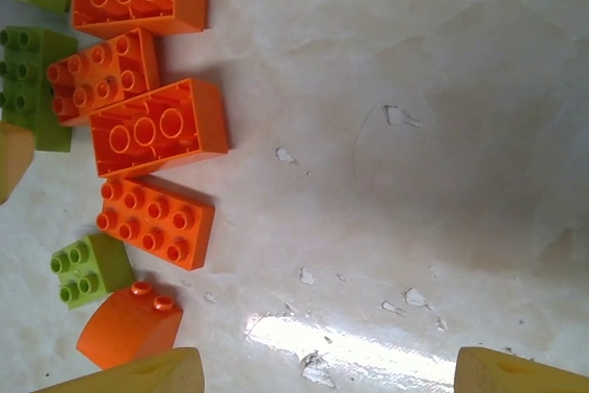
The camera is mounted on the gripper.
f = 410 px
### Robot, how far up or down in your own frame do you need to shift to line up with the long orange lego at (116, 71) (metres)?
up 0.050

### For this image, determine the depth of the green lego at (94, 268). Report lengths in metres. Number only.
0.206

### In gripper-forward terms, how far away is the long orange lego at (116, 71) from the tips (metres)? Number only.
0.132

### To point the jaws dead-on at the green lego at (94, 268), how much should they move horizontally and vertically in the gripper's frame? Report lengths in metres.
left 0.118, down 0.042

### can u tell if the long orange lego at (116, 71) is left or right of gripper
left

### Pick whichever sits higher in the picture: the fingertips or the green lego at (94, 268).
the green lego at (94, 268)

